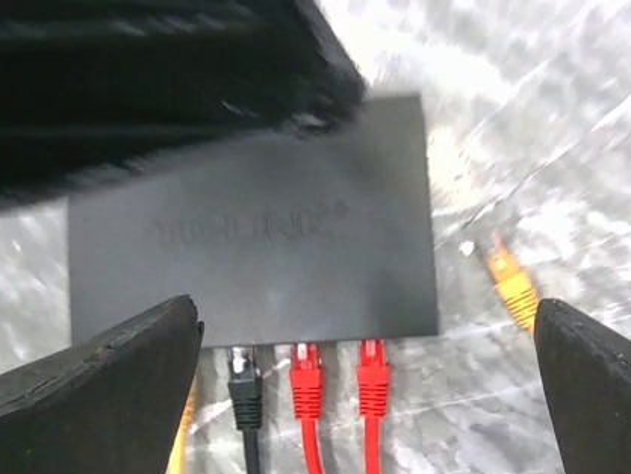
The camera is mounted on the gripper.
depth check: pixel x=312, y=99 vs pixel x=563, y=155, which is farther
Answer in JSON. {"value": "pixel x=563, y=155"}
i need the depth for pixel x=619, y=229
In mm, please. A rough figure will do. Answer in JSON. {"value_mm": 242}
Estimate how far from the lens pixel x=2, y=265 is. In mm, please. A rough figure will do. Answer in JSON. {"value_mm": 310}
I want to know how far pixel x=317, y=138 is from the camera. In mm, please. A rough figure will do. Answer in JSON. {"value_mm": 249}
